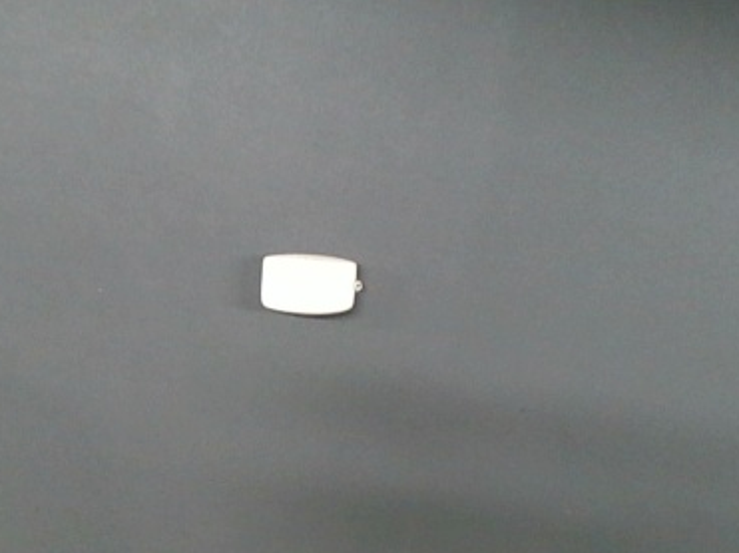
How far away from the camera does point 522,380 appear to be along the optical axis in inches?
21.71

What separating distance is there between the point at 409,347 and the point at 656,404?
0.178 metres

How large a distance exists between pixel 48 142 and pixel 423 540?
0.389 m

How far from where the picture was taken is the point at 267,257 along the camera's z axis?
0.525m

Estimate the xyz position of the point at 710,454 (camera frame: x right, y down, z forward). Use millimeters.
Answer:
(240, 127, 565)

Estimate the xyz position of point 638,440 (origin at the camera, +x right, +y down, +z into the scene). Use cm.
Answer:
(18.9, 11.7, 56.1)

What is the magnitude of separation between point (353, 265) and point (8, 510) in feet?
1.044

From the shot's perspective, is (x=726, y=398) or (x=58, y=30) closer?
(x=58, y=30)

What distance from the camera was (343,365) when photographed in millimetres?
544

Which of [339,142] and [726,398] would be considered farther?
[726,398]

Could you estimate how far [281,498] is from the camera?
552 mm

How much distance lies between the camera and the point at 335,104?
52.3cm

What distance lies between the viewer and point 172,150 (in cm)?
52.0

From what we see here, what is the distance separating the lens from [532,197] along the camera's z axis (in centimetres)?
53.7

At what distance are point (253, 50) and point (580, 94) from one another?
214 millimetres

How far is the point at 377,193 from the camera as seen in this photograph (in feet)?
1.743

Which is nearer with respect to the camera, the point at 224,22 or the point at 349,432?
the point at 224,22

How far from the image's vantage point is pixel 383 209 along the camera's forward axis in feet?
1.747

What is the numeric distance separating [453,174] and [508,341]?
12.1 centimetres

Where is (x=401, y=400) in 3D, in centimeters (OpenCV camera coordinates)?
(2.2, 8.9, 54.9)

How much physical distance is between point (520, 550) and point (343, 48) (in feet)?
1.231
